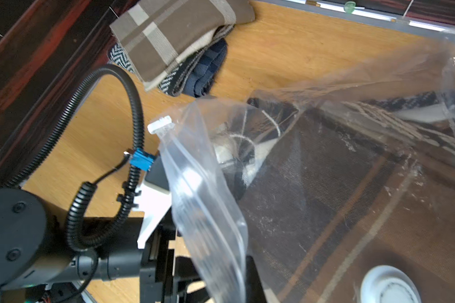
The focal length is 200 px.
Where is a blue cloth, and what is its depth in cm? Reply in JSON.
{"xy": [201, 77], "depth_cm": 43.0}
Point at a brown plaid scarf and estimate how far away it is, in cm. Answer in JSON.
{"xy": [174, 21], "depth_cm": 42.6}
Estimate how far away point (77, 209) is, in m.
0.144
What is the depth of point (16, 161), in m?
0.535
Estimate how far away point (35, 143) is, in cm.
55.2
